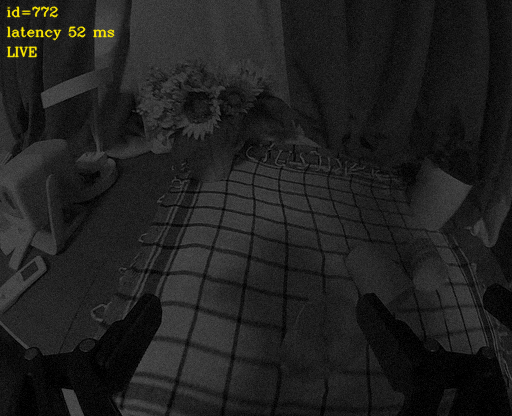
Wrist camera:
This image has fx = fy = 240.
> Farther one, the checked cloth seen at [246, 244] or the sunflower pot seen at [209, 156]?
The sunflower pot sits farther back.
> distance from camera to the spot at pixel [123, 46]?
Somewhere near 46.1 cm.
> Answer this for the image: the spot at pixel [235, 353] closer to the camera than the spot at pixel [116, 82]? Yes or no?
yes
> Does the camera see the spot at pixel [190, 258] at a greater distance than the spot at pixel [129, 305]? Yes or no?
yes
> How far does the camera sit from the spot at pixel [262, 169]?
Looks like 59.6 cm.
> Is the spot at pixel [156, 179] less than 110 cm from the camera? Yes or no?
yes
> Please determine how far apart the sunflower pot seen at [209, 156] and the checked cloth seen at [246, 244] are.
Estimated: 21.1 cm.
